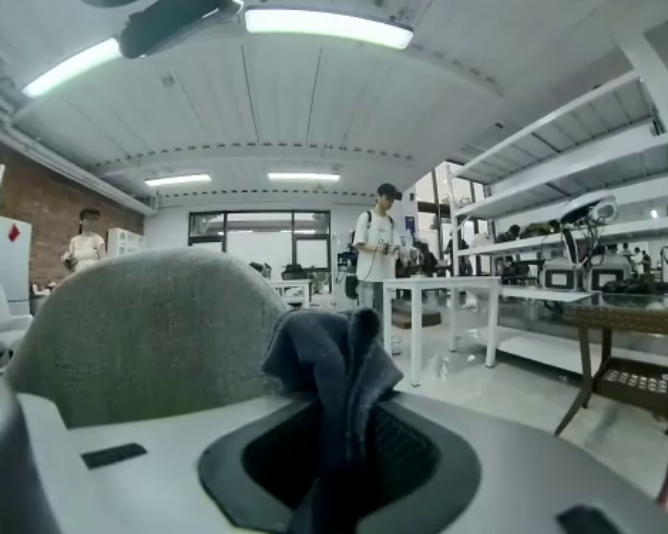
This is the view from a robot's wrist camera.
Query: distance camera the spot at pixel (232,154)
Result: About 304 cm.
Query: How much distance separates the camera from the spot at pixel (503,366)?
Result: About 140 cm.
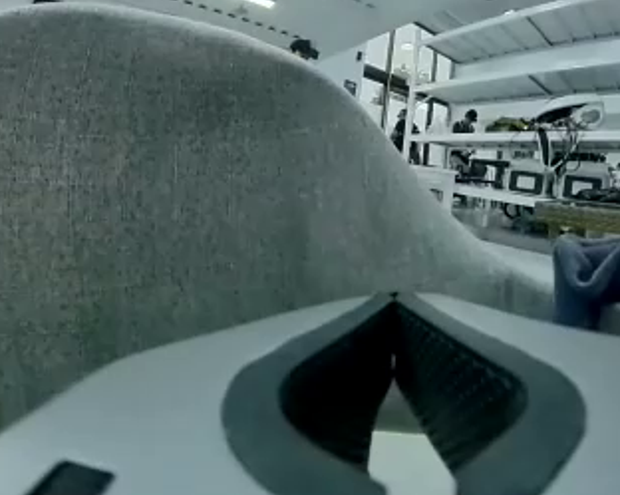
Query: distance camera the spot at pixel (467,86)
Result: About 173 cm.
Query: How much distance separates the camera from the spot at pixel (561,138)?
Result: About 118 cm.
